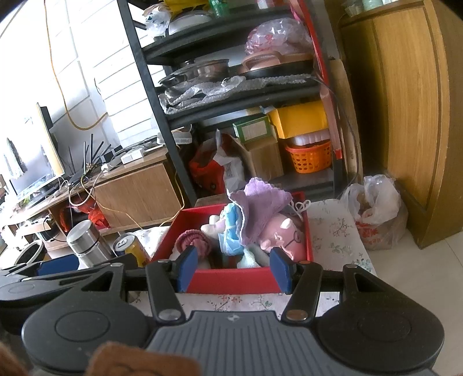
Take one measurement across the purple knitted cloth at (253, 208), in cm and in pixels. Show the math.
Real size ≈ 7.1 cm
Opposite edges: (235, 191), (268, 221)
Apparent size = √((268 - 235)² + (221 - 191)²) = 45 px
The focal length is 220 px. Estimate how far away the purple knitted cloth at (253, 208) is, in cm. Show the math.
Depth = focal length × real size / apparent size = 220 × 7.1 / 45 = 34.7 cm
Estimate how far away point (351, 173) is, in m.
0.722
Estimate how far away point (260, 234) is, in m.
0.328
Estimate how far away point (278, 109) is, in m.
0.686
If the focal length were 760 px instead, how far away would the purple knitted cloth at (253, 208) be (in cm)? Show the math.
Depth = focal length × real size / apparent size = 760 × 7.1 / 45 = 119.9 cm
